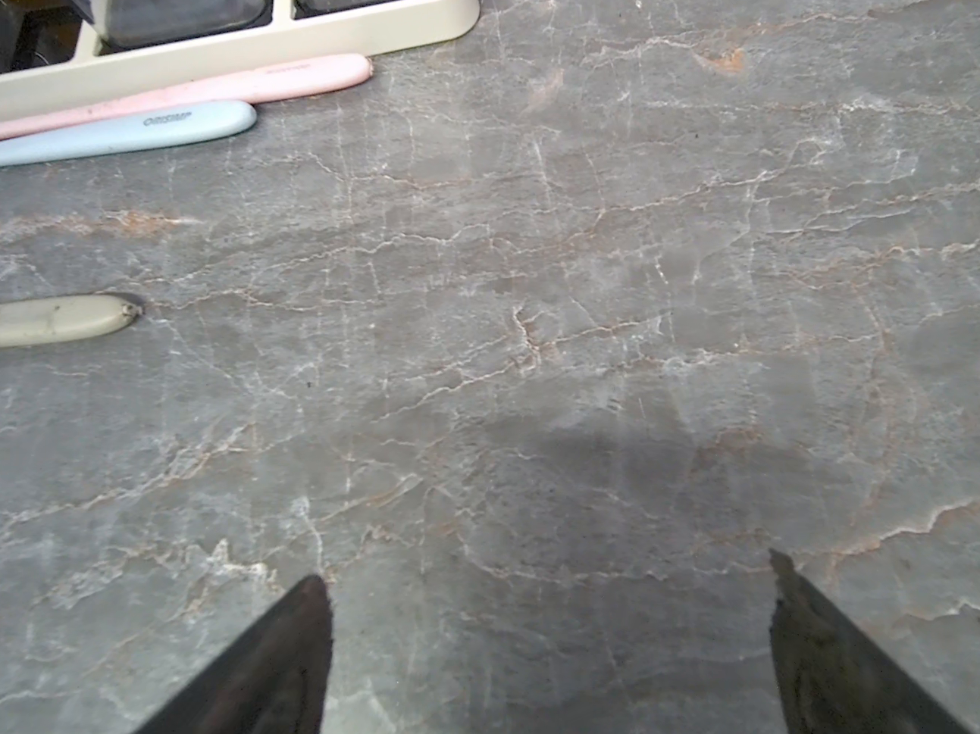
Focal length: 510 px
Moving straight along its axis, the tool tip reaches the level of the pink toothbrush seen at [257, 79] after 0.16 m.
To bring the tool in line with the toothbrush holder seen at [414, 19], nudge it left.
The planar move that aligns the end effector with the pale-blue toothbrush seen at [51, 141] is 0.20 m left and 0.06 m up.
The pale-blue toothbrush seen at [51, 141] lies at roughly 0.20 m from the camera.
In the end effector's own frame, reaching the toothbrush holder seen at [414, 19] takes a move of 0.06 m left, 0.10 m up and 0.18 m forward.
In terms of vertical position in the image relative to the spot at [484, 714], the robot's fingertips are further up.
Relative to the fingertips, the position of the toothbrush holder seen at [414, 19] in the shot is higher.
